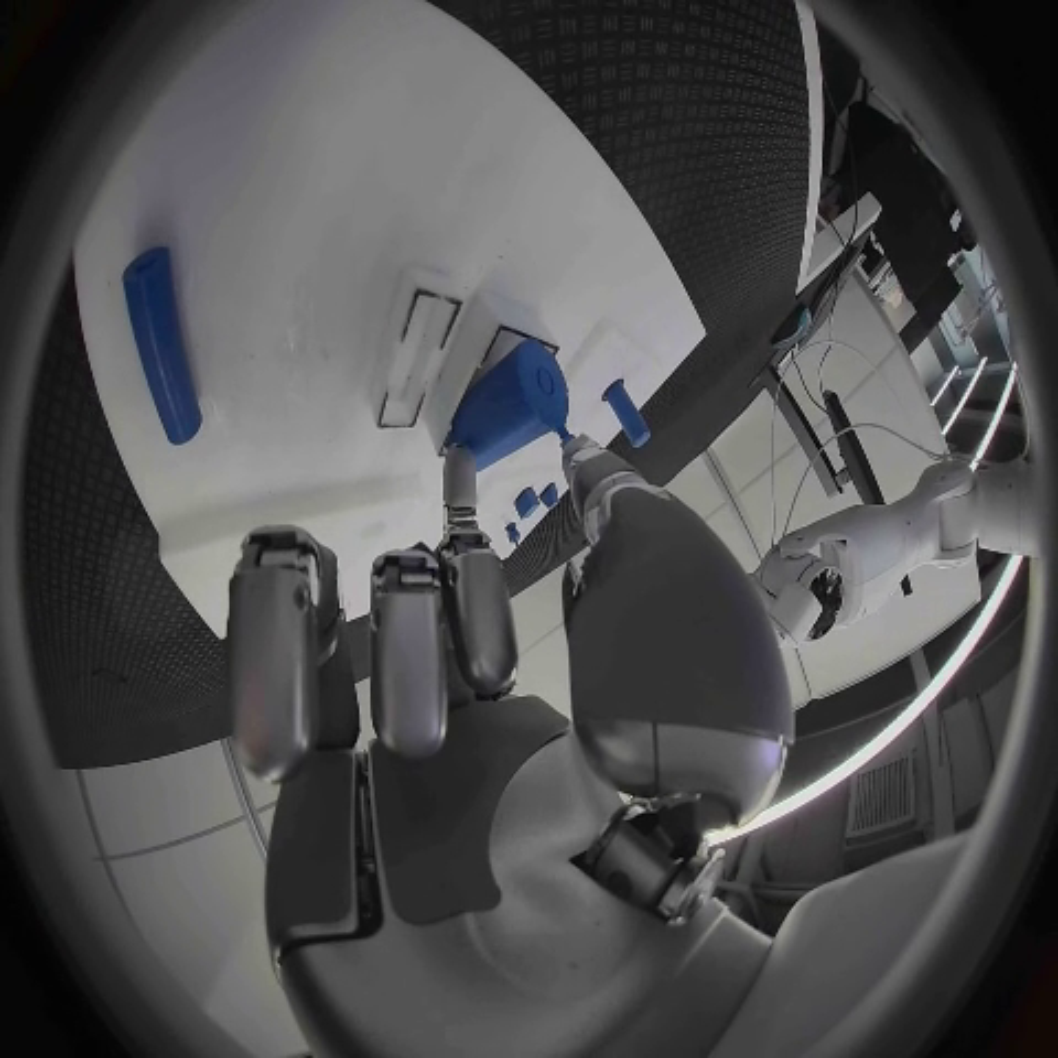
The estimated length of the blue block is 5 centimetres.
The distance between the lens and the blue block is 12 centimetres.
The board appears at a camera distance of 11 centimetres.
